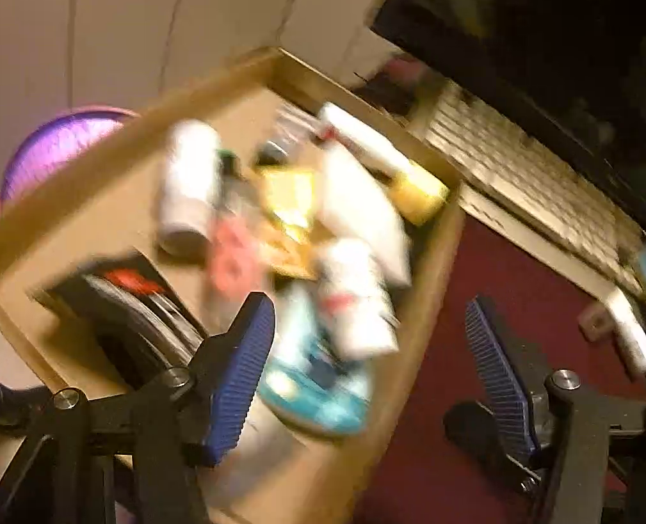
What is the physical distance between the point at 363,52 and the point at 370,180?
154.1cm

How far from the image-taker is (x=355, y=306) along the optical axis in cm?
18.4

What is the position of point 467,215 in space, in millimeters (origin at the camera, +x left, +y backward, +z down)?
(-133, -346, -42)

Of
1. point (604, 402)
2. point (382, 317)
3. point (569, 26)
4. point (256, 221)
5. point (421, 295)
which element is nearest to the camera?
point (604, 402)

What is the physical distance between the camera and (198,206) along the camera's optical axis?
0.639ft

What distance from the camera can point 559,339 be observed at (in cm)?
30.5

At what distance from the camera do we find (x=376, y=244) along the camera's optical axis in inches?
9.02

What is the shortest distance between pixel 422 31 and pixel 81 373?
1.402 ft

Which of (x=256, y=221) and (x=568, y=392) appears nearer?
(x=568, y=392)

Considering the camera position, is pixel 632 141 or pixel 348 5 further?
pixel 348 5

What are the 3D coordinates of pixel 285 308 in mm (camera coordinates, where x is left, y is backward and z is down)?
(19, -203, 24)

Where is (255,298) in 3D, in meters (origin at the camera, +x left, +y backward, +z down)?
(0.020, -0.117, 0.011)

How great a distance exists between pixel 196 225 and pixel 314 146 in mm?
152

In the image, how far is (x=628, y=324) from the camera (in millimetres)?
323

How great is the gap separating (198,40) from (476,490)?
138.5 cm

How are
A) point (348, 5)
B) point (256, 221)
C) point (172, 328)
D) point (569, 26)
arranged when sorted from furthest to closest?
point (348, 5), point (569, 26), point (256, 221), point (172, 328)

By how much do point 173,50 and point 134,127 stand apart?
1099 mm

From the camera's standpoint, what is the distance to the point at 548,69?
336mm

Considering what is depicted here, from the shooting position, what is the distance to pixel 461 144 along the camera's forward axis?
0.355 metres

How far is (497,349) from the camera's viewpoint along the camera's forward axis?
0.089 metres

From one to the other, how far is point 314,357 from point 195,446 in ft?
0.405

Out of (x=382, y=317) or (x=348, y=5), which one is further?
(x=348, y=5)

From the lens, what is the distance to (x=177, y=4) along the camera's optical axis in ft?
2.980
